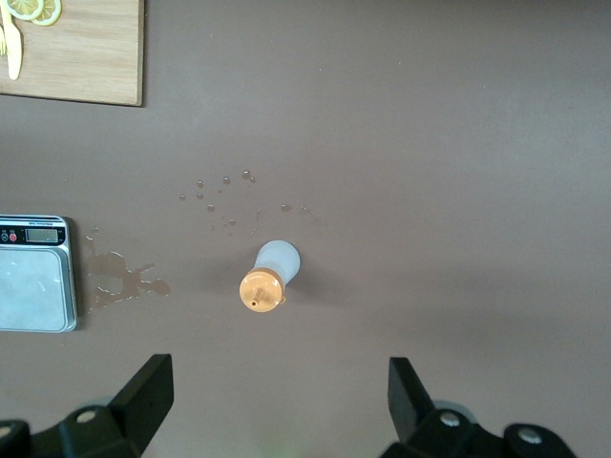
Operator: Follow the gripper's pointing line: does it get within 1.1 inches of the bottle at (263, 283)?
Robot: No.
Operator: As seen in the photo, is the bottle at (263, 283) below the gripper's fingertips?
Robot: No.
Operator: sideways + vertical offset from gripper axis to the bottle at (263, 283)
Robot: 0.040 metres to the left, then 0.039 metres down.
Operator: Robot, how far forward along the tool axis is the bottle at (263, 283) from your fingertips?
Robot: ~0.286 metres.
